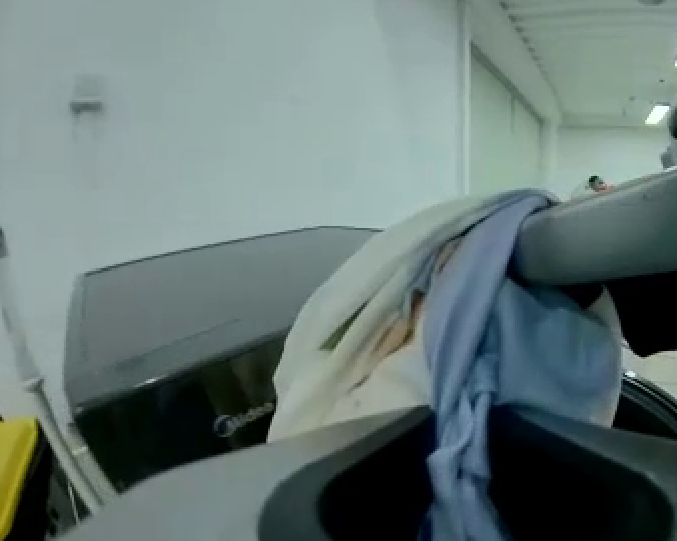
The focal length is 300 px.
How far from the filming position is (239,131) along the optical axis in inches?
36.28

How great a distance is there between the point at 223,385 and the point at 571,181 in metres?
5.743

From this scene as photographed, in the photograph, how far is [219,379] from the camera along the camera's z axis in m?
0.207

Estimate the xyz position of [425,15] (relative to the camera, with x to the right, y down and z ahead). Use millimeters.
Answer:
(375, -1463, 1372)

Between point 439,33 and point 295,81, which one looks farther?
point 439,33

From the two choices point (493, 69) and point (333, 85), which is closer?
point (333, 85)

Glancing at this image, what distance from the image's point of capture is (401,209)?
1.510m

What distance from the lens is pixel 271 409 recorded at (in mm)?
231

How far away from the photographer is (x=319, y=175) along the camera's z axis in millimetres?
1153

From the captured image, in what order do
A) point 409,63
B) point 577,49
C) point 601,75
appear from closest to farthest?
point 409,63 < point 577,49 < point 601,75

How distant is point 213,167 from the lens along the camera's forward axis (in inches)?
35.23

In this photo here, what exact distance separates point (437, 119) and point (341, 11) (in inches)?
33.31

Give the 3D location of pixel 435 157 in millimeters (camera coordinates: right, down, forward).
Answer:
(541, -679, 1661)

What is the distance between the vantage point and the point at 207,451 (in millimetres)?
202

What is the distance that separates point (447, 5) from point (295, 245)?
6.637 feet

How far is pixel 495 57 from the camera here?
2290 mm

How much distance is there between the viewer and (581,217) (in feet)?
0.219

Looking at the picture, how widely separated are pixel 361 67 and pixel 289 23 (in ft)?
1.232

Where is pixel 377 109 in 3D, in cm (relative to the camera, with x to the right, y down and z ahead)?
(13.9, -73.0, 128.4)

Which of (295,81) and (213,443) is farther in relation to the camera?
(295,81)

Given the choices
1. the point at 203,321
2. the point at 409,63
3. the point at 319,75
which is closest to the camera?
the point at 203,321

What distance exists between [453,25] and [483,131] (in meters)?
1.105

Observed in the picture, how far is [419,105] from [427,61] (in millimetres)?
299
